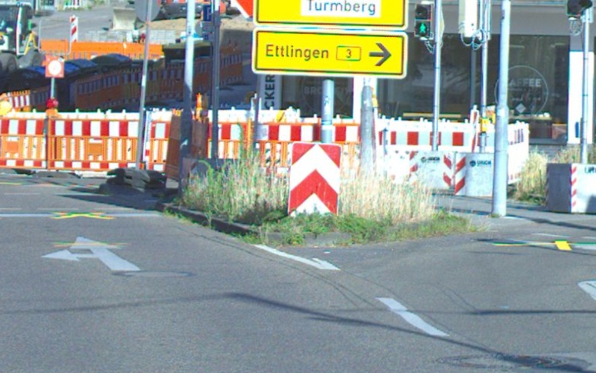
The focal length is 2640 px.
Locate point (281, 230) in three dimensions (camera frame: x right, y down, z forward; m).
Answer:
(-0.16, 0.44, 26.70)

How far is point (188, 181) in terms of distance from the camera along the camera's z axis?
3837cm

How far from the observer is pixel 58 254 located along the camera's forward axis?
24466 millimetres

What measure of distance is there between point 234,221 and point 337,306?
818 cm

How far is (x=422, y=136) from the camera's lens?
45.8 meters

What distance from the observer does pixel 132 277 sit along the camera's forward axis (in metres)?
21.4

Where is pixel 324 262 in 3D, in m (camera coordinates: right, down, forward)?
(0.24, 0.67, 23.42)

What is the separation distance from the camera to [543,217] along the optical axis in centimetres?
3106

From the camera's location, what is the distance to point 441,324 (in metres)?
17.7

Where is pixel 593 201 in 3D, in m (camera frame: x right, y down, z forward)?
(3.67, 0.19, 32.61)

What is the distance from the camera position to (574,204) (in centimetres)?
3313

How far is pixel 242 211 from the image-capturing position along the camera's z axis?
29696 millimetres

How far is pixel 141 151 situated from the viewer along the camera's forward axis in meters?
45.6
